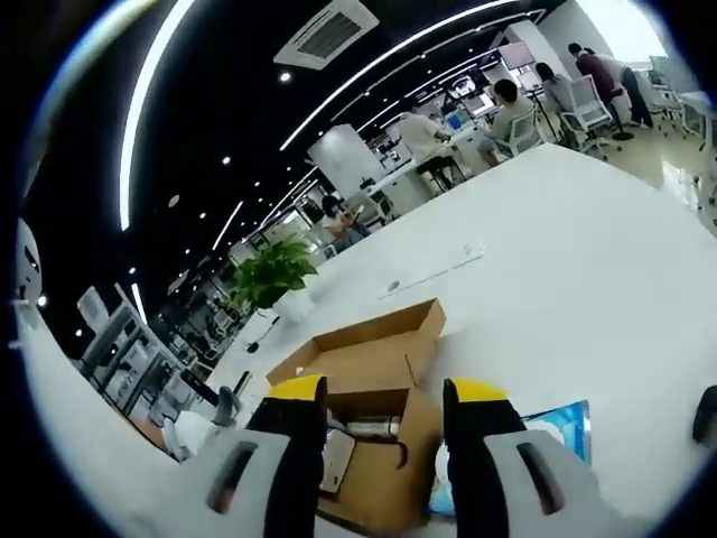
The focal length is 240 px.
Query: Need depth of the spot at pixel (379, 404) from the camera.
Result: roughly 10.3 inches
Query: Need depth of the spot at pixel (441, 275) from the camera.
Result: roughly 20.4 inches
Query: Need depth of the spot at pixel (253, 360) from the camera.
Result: roughly 34.7 inches
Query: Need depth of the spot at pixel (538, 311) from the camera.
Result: roughly 10.9 inches
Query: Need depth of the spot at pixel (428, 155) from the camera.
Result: roughly 92.4 inches
